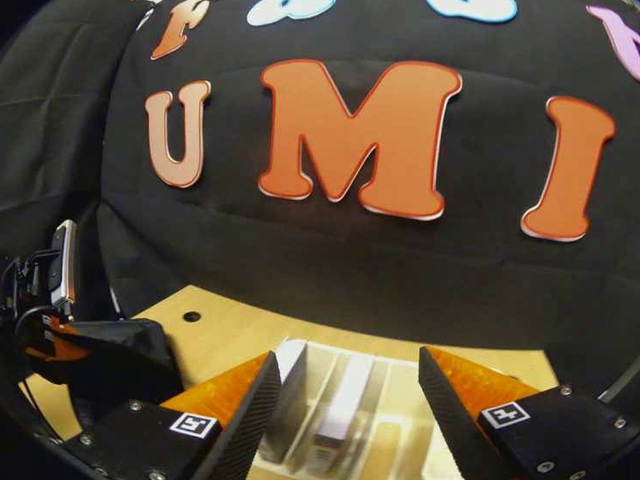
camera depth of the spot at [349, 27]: 39.2 centimetres.
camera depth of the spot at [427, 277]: 55.0 centimetres.
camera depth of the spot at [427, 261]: 53.2 centimetres.
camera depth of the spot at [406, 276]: 56.6 centimetres.
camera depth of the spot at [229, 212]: 66.2 centimetres.
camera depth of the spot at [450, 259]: 51.0 centimetres.
